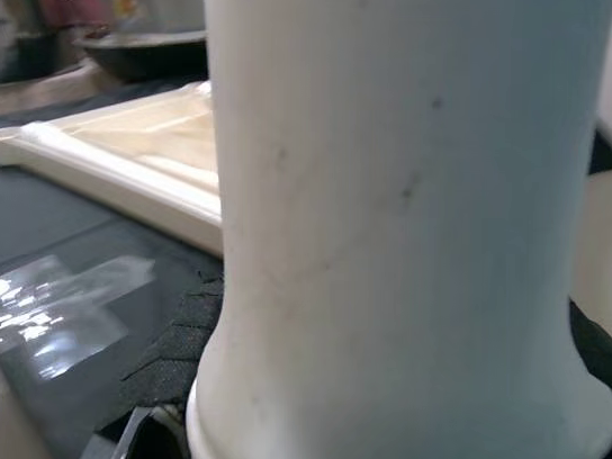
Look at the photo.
which farther pixel (154, 181) vs pixel (582, 127) ... Pixel (154, 181)
nearer the camera, pixel (237, 64) or pixel (56, 434) ... Pixel (237, 64)
pixel (141, 286) or pixel (388, 286) in front ... Pixel (388, 286)
